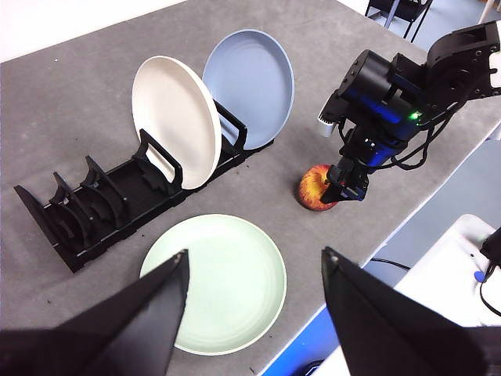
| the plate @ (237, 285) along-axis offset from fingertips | 0.313 metres |
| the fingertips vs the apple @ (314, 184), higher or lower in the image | lower |
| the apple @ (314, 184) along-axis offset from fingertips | 0.415 metres |
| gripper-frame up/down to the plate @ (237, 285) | down: 0.236 metres |
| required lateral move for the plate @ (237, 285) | left |
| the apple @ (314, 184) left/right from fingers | right: 0.092 metres |
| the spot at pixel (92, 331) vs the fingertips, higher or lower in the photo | lower |
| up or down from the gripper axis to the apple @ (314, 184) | down |
